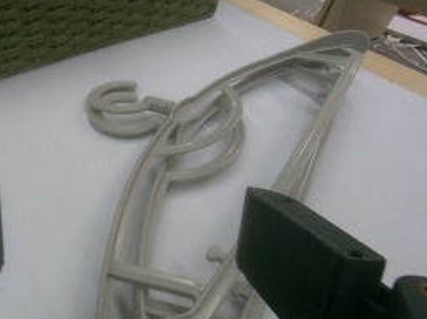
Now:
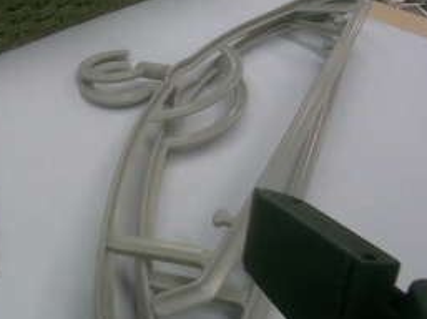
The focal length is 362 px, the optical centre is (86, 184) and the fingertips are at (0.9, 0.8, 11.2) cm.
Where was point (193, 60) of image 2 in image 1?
[196, 98]
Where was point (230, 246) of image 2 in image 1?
[221, 281]
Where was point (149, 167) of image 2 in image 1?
[150, 198]
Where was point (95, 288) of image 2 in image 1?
[97, 310]
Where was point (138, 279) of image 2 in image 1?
[135, 306]
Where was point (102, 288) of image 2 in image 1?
[102, 311]
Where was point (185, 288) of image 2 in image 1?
[178, 317]
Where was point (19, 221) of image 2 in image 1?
[25, 241]
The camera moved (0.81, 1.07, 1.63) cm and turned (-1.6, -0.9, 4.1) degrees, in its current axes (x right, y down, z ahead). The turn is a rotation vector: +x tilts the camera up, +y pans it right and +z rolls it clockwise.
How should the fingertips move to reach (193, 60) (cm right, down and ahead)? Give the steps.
Match in image 1: (196, 98)
Lens distortion: small
Corrected for the turn = (196, 98) rotated by (1.6, 0.9, -4.1) degrees = (196, 79)
Disparity in y = 79 - 60 = 19 px
Pixels from centre = 79 - 184 = -105 px
Depth = (focal length × move down - pixels from centre × move ahead) / disparity = (362 × 1.07 - (-105) × 1.63) / 19 = (387.34 - (-171.15)) / 19 = 558.49 / 19 = 29.4 cm
Right of the camera = (x - centre x) × depth / focal length = (193 - 86) × 29.4 / 362 = 8.7 cm
Down from the camera = (y - centre y) × depth / focal length = (60 - 184) × 29.4 / 362 = -10.1 cm
Offset = (right, down, depth) - fingertips = (8.7, -10.1, 29.4) - (0.9, 0.8, 11.2) = (7.8, -10.9, 18.2) cm
Between the fingers? no
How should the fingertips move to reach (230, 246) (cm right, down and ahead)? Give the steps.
Match in image 1: (221, 281)
Lens distortion: small
Corrected for the turn = (221, 281) rotated by (1.6, 0.9, -4.1) degrees = (233, 261)
Disparity in y = 261 - 246 = 15 px
Pixels from centre = 261 - 184 = 77 px
Depth = (focal length × move down - pixels from centre × move ahead) / disparity = (362 × 1.07 - 77 × 1.63) / 15 = (387.34 - 125.51) / 15 = 261.83 / 15 = 17.5 cm
Right of the camera = (x - centre x) × depth / focal length = (230 - 86) × 17.5 / 362 = 7.0 cm
Down from the camera = (y - centre y) × depth / focal length = (246 - 184) × 17.5 / 362 = 3.0 cm
Offset = (right, down, depth) - fingertips = (7.0, 3.0, 17.5) - (0.9, 0.8, 11.2) = (6.1, 2.2, 6.3) cm
Between the fingers? no
